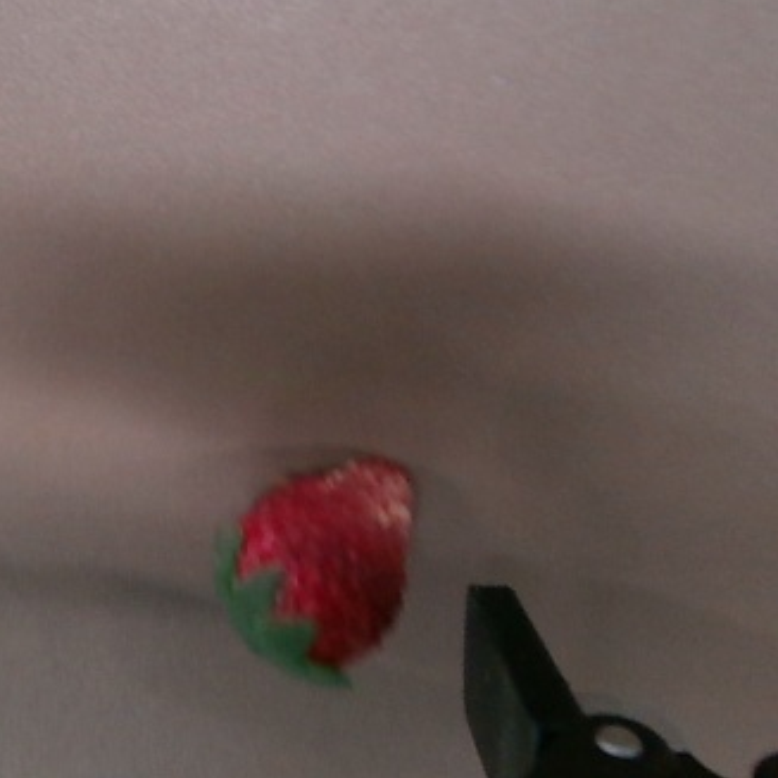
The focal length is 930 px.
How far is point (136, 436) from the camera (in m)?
0.160
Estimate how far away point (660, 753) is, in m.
0.102
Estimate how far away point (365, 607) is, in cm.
14.4
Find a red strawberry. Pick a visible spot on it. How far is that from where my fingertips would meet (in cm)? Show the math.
Where the fingertips would meet: pixel (197, 606), depth ≈ 16.4 cm
Red strawberry: pixel (312, 562), depth ≈ 14.3 cm
Forward = object depth - fingertip depth = 14.3 - 16.4 = -2.1 cm
Right of the fingertips ≈ 1.9 cm
Down from the fingertips ≈ -1.5 cm
Distance = √(forward² + right² + down²) = √((-2.1)² + 1.9² + (-1.5)²) = 3.2 cm
